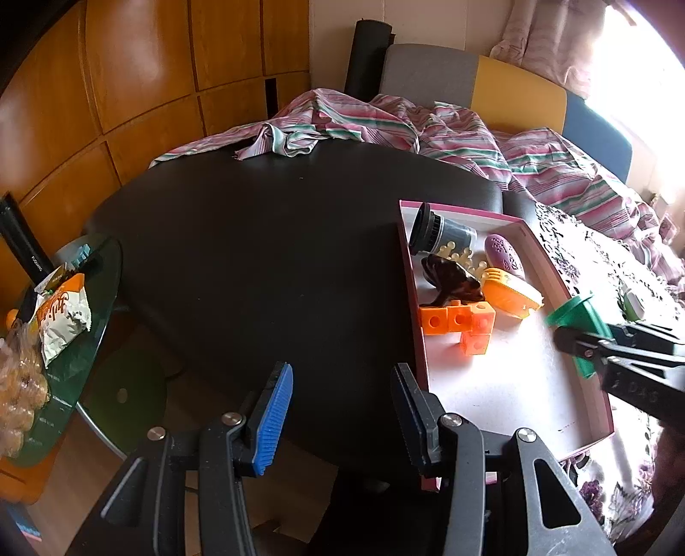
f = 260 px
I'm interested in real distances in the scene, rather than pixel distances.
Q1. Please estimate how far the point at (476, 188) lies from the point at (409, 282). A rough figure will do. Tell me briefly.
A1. 33 cm or so.

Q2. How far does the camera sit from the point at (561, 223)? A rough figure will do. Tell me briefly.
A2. Somewhere near 37 cm.

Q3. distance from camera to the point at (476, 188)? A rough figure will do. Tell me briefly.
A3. About 42 cm from the camera.

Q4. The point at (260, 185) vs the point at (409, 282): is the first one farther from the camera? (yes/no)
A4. yes

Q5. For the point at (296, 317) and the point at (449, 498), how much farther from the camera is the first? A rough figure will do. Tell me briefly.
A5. By about 19 cm.

